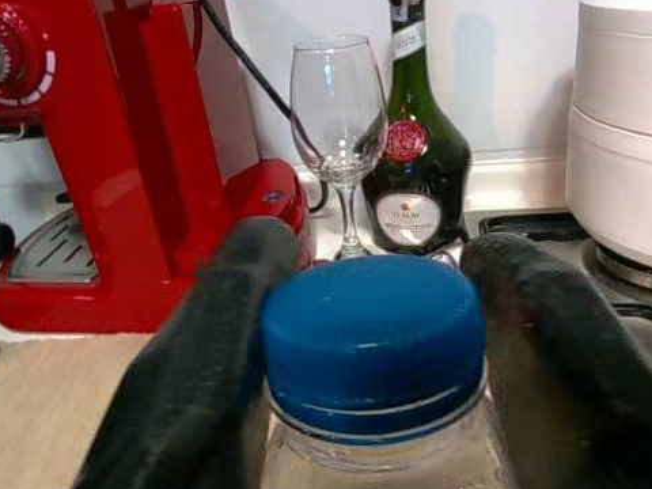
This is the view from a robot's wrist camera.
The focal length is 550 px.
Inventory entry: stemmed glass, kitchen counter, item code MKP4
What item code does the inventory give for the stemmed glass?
The inventory lists the stemmed glass under item code MKP4.
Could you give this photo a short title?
Gripper at a kitchen counter
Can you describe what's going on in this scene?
Two dark gripper fingers are on either side of a clear container with a lid, in the foreground of a kitchen counter. Behind it are a red appliance, an empty stemmed glass and a dark bottle with a round red seal. On the right, a pale stacked container or pot sits on what looks like a stovetop.
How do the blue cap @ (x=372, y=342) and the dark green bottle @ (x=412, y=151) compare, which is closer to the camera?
blue cap
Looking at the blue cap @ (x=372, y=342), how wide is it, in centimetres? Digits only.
2.9
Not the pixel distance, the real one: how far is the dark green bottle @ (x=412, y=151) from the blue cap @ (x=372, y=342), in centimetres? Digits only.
39.4
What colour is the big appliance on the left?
Bright red
